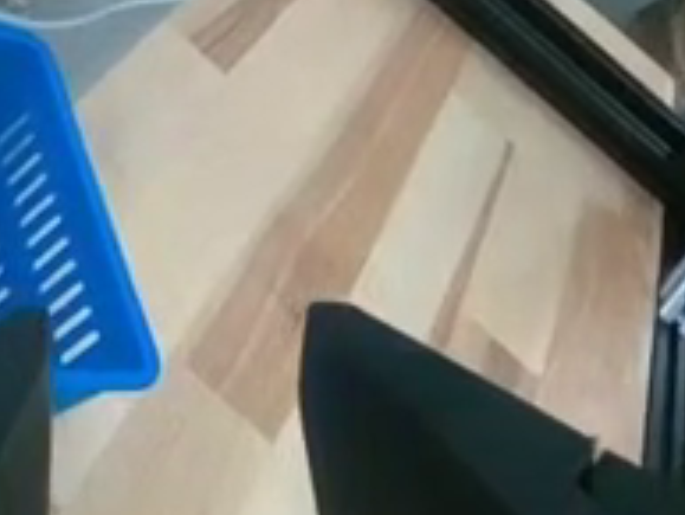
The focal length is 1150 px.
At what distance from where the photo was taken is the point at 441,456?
0.080m

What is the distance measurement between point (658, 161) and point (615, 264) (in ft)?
0.357

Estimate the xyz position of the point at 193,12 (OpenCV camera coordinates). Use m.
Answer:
(-0.065, -0.107, 0.497)

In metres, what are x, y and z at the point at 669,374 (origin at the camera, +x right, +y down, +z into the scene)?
(0.145, 0.052, 0.581)

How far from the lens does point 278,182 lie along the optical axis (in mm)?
463

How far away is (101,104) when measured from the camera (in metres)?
0.416

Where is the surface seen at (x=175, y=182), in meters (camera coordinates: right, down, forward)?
(-0.061, -0.027, 0.419)

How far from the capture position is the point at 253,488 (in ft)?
1.168

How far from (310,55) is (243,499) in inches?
10.04

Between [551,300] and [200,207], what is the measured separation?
198 mm

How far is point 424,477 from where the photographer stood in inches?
3.24

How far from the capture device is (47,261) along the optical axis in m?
0.297

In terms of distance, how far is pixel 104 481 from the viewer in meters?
0.319

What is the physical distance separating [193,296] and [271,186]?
83mm

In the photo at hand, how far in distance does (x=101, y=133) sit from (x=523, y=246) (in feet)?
0.769

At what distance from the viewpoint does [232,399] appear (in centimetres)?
37.3

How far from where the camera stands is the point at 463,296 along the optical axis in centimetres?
50.4
